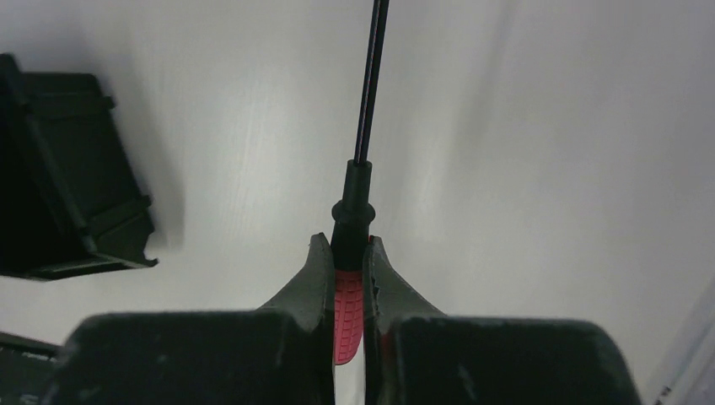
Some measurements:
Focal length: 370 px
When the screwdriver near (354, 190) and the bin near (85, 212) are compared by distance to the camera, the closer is the screwdriver.
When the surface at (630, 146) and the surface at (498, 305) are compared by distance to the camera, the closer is the surface at (630, 146).
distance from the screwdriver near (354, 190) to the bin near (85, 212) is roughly 23.6cm
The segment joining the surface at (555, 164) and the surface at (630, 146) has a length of 5.8cm.
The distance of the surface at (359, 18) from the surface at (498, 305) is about 27.7cm.
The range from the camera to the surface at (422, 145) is 29.6cm.
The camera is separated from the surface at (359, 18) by 26.6cm.
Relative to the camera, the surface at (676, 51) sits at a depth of 26.1cm.
